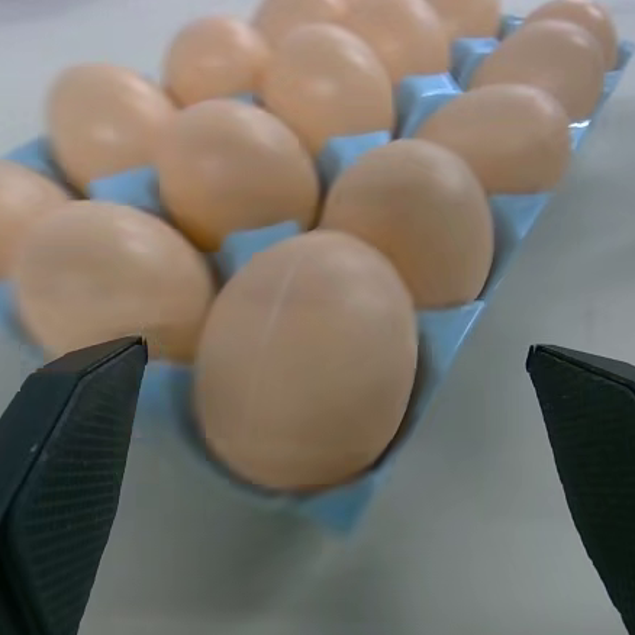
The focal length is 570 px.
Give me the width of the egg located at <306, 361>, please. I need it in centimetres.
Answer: Close to 3.9 centimetres.
